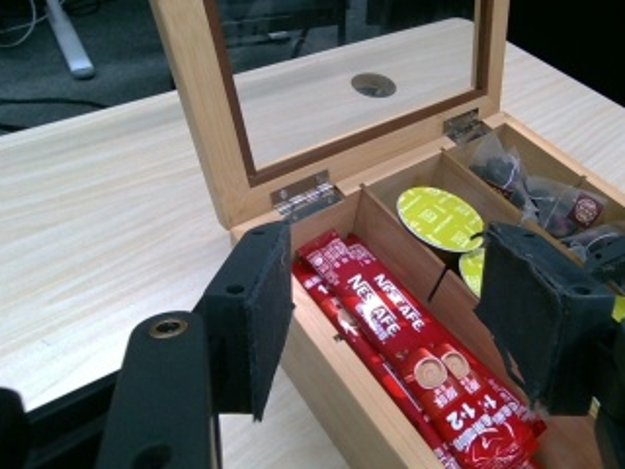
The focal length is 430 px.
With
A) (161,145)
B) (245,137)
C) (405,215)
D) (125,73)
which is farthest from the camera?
(125,73)

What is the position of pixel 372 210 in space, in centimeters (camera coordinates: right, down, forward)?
(3.5, -1.4, 24.5)

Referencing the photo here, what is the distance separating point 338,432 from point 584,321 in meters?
0.165

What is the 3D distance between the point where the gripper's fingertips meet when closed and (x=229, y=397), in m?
0.053

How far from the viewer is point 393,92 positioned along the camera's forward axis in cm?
26.1

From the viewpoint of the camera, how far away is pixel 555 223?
0.258 m

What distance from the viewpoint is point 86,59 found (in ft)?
5.011

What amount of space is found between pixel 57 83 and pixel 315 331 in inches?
64.32

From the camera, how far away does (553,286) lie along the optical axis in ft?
0.239

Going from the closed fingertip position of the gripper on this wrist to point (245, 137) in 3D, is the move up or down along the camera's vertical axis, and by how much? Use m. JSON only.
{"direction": "up", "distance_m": 0.054}

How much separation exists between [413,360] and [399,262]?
63 millimetres

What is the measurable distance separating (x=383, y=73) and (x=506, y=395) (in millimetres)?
192

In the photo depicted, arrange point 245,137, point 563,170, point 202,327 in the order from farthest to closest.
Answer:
point 563,170 → point 245,137 → point 202,327

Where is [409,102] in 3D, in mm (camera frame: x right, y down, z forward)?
(63, -86, 270)

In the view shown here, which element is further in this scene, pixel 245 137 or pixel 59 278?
pixel 59 278

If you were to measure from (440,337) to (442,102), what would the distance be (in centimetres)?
16.1

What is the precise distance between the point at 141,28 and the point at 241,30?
184.6cm

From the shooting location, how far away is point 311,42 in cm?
22.3

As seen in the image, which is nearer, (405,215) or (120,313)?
(405,215)

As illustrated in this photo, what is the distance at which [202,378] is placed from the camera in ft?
0.198

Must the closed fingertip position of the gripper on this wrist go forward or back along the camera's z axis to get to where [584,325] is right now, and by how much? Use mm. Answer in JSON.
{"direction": "back", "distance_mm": 43}

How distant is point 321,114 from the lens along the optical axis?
0.778 feet

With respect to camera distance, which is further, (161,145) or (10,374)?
(161,145)

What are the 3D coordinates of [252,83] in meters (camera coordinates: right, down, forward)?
(-0.029, -0.074, 0.212)

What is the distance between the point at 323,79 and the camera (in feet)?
0.763

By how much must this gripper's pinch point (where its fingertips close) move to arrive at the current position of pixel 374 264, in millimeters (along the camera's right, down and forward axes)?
(15, 10, 132)

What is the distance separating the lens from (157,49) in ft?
5.476
